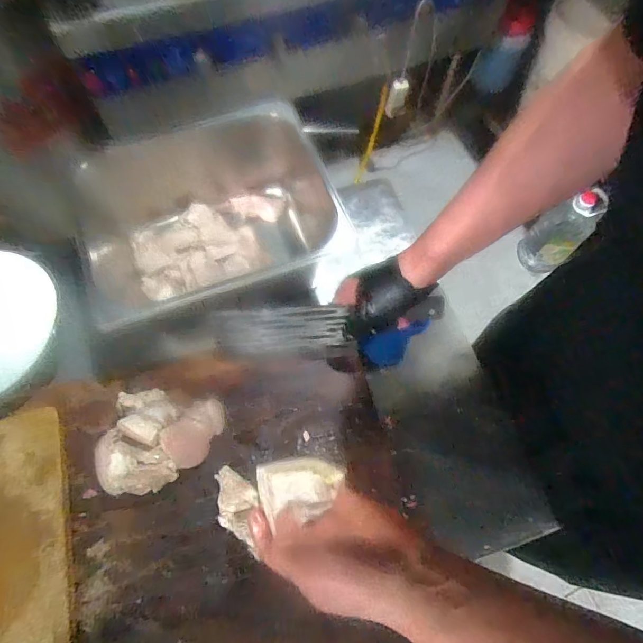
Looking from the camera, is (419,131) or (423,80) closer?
(423,80)

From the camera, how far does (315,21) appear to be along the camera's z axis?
1.162 m

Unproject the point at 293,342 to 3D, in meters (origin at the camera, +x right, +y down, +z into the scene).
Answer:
(-0.038, 0.029, 0.545)

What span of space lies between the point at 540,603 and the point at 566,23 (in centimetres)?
222.2

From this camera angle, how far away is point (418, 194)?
2212 mm

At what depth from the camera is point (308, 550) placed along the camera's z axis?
306mm

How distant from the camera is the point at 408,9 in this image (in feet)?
4.221

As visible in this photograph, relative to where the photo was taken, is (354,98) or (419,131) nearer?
(354,98)

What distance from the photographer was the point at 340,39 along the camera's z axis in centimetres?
131.4

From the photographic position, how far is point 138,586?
1.475ft

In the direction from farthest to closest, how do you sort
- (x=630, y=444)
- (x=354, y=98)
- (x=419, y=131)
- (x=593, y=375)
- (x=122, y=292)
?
1. (x=419, y=131)
2. (x=354, y=98)
3. (x=122, y=292)
4. (x=593, y=375)
5. (x=630, y=444)

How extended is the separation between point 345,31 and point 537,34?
100.5cm

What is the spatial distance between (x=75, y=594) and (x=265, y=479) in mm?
285

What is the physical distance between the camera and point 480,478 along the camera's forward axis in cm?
51.3

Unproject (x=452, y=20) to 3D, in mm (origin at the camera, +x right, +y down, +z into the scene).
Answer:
(469, -1076, 1456)

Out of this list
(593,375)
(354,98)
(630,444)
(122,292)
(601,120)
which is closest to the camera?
(601,120)

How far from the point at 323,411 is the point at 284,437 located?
60 millimetres

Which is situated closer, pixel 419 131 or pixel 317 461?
pixel 317 461

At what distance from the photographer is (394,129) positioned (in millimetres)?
1816

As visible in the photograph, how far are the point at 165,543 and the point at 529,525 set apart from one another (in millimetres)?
424

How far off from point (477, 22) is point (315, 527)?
1.873 m

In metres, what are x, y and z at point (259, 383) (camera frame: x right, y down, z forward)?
(-0.083, 0.083, 0.549)

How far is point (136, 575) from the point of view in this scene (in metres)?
0.455
